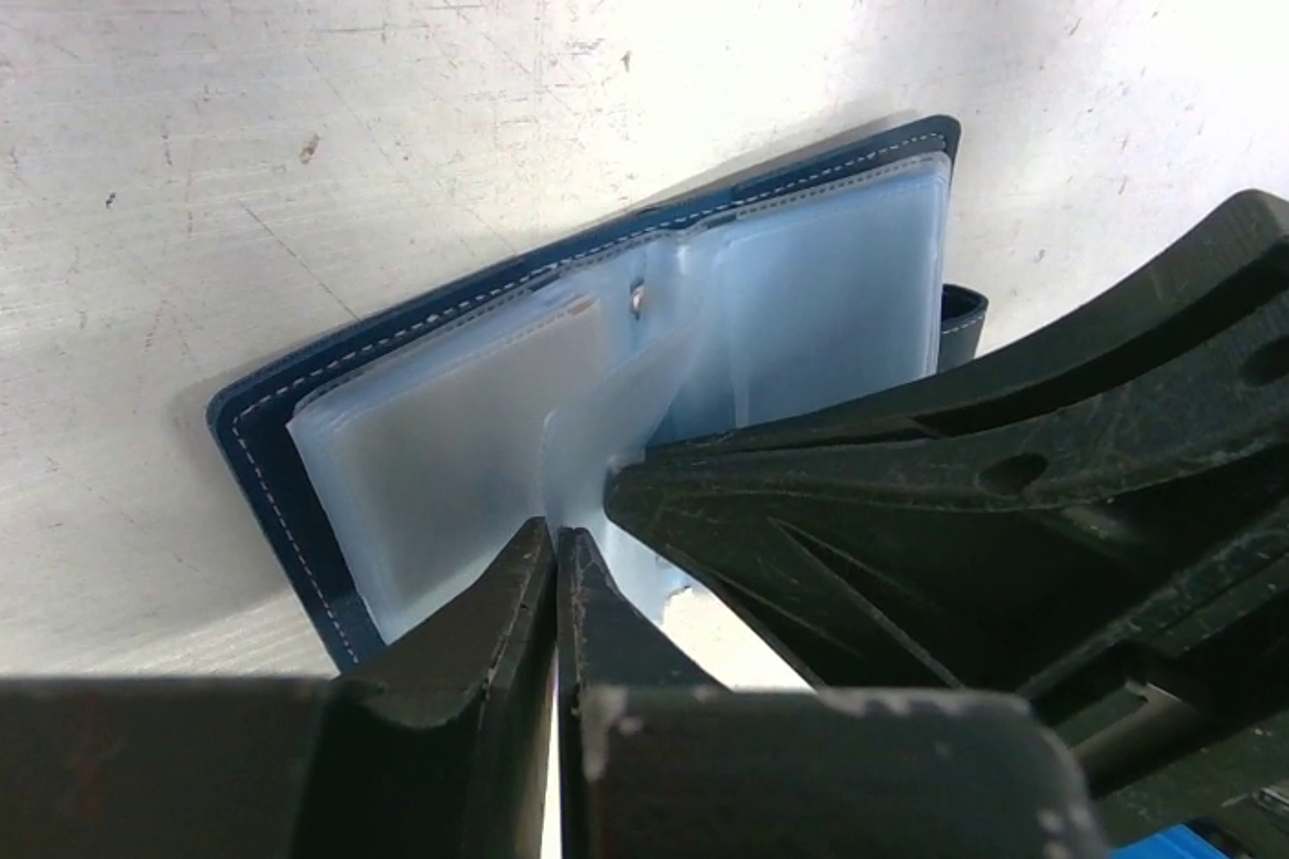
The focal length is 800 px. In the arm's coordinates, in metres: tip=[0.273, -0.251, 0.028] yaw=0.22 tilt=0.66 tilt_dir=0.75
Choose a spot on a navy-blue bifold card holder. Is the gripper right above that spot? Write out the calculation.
Navy-blue bifold card holder: at (733, 310)
Spot straight below the gripper: (529, 510)
Offset right in the picture ≈ 0.047 m
Offset up in the picture ≈ 0.032 m
Picture right, in the arm's axes = (cos(yaw), sin(yaw)) = (cos(0.22), sin(0.22)) = (0.976, 0.218)
Picture up, in the arm's axes = (-sin(yaw), cos(yaw)) = (-0.218, 0.976)
Move = offset right * picture right + offset up * picture up = 0.047 * (0.976, 0.218) + 0.032 * (-0.218, 0.976) = (0.039, 0.041) m
Goal = tip + move = (0.273, -0.251) + (0.039, 0.041) = (0.312, -0.210) m
Length of the move = sqrt(0.039^2 + 0.041^2) = 0.057 m
Lined up (within 0.02 m)? 0.057 >= 0.02, so no
